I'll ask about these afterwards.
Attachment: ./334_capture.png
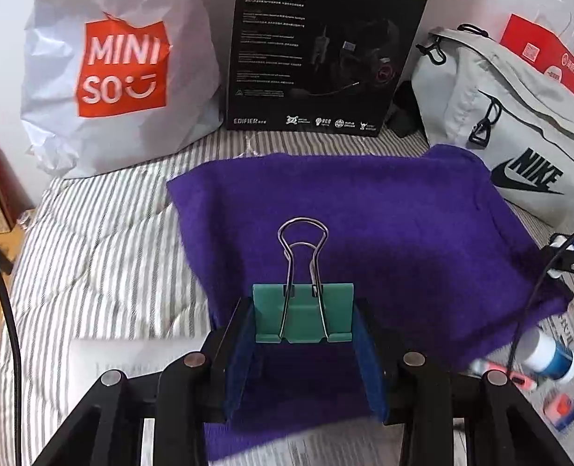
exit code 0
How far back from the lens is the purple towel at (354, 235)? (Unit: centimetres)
Around 24.9 cm
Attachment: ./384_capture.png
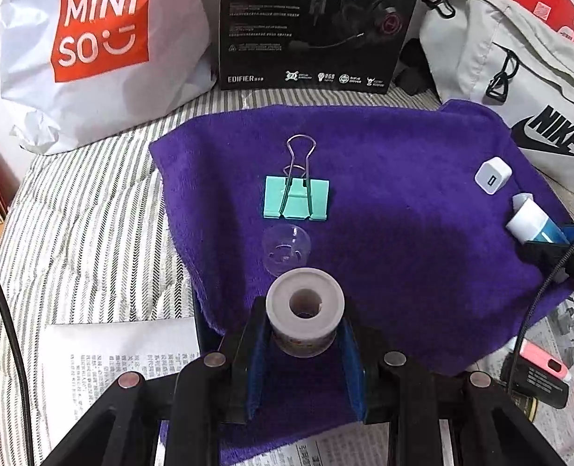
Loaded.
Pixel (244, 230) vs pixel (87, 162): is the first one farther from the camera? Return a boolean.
False
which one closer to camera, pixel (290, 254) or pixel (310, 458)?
Pixel (310, 458)
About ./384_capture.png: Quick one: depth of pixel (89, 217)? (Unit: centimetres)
Around 18.5 cm
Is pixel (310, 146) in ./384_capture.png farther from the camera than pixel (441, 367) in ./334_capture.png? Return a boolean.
True
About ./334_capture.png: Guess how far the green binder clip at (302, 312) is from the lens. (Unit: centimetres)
Around 11.1 cm
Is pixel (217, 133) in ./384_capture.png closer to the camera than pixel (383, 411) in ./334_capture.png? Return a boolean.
False
